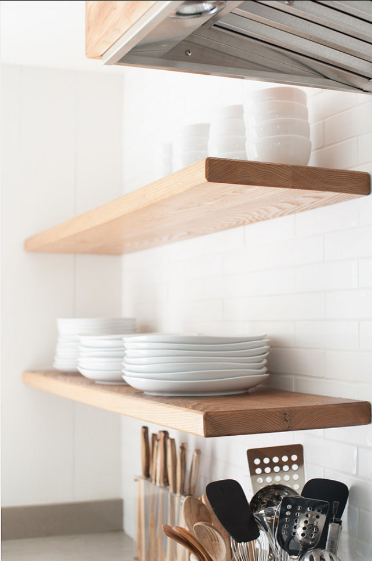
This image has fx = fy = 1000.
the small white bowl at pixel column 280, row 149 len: 0.12 metres
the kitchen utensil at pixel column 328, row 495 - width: 0.08 metres
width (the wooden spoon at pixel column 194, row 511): 0.06 metres
